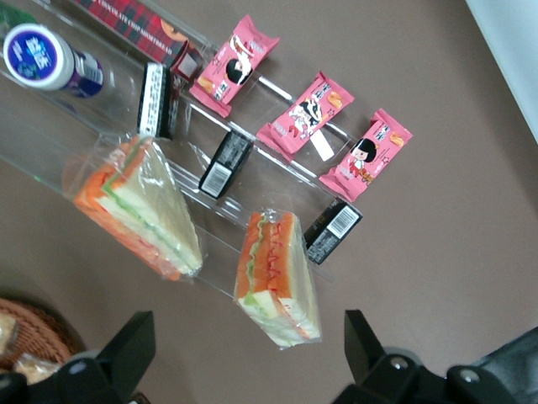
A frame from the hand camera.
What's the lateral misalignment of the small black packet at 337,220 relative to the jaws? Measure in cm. 7.9 centimetres to the right
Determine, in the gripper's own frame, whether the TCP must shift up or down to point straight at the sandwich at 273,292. Down
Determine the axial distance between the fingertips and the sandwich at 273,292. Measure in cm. 8.7 centimetres
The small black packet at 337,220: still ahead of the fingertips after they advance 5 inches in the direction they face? Yes
